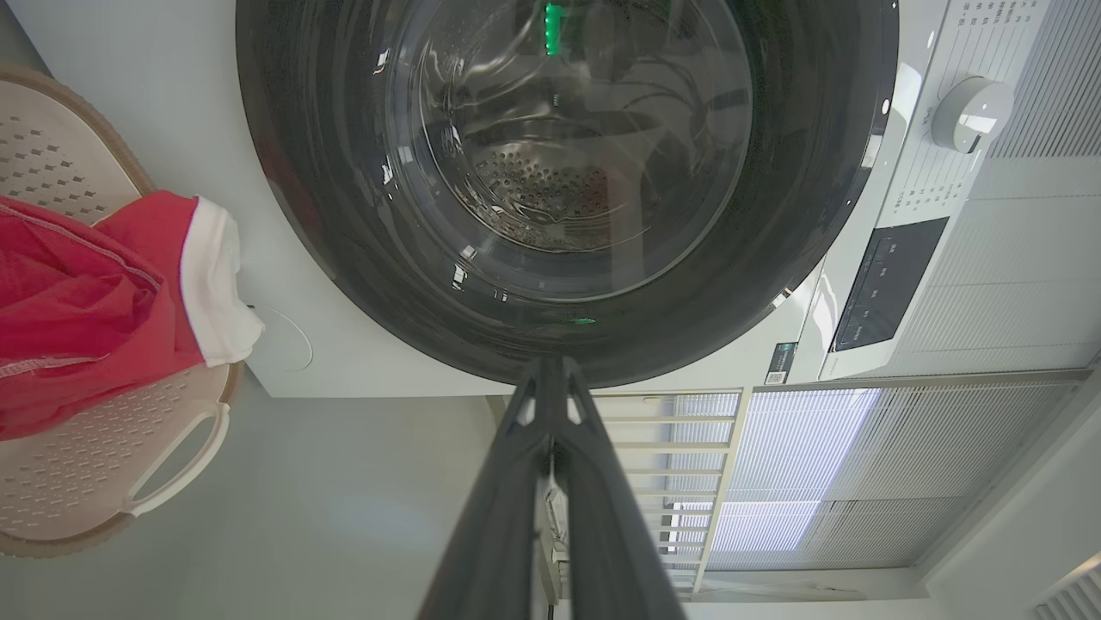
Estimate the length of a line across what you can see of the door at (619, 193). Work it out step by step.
Real size ≈ 43.8 cm
Endpoints: (279, 193), (859, 193)
Size in the image = 859 - 279 = 580 px
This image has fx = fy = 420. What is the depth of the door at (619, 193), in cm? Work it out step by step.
Depth = focal length · real size / size in the image = 420 · 43.8 / 580 = 31.7 cm
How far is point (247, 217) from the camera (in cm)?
37.8
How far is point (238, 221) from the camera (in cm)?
38.0
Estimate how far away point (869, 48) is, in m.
0.24
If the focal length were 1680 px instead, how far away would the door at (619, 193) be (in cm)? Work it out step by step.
Depth = focal length · real size / size in the image = 1680 · 43.8 / 580 = 126.9 cm
